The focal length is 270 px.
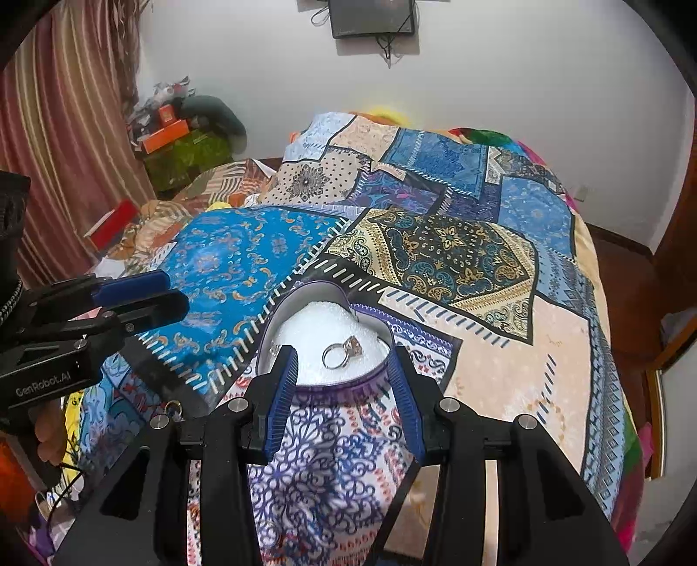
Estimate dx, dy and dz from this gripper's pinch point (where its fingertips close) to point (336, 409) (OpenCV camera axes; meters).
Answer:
(-0.004, 0.052, 0.053)

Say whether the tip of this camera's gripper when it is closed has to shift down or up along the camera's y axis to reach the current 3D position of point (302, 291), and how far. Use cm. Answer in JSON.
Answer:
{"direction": "up", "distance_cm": 3.4}

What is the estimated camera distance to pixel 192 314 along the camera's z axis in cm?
24.0

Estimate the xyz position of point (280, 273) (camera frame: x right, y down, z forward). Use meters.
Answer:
(-0.063, -0.016, 0.284)

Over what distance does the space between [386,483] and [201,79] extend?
80.77 inches

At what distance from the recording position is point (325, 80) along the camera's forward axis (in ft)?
3.627

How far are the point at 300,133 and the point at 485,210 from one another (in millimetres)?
543

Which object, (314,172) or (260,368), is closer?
(260,368)

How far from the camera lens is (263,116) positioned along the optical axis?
134.6 centimetres

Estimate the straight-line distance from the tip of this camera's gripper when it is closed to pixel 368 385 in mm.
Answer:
57

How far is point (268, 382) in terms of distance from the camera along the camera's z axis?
0.090 m

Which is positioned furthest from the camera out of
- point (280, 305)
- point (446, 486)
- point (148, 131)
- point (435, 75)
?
point (148, 131)

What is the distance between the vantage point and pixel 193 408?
0.604 feet

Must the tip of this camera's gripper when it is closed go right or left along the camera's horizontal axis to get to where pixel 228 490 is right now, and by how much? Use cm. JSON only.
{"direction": "left", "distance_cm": 2.7}

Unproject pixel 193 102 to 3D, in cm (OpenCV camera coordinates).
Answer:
(-83.5, -105.8, 108.9)

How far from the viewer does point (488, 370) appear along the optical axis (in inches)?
7.78

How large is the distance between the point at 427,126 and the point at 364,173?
3.003ft

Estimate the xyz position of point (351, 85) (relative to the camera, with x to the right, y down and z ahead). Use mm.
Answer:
(61, -1040, 1098)

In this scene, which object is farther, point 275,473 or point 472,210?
point 472,210

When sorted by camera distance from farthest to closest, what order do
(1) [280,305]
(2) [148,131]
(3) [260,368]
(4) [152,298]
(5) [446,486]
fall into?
(2) [148,131] → (1) [280,305] → (3) [260,368] → (4) [152,298] → (5) [446,486]

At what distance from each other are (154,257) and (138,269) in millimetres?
393

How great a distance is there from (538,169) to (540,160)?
0.066 m

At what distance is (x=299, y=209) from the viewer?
35.4cm

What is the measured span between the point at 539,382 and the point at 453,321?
10.5cm

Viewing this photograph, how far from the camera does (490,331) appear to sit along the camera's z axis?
225mm

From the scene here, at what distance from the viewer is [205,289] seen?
0.859 feet

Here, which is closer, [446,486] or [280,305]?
[446,486]
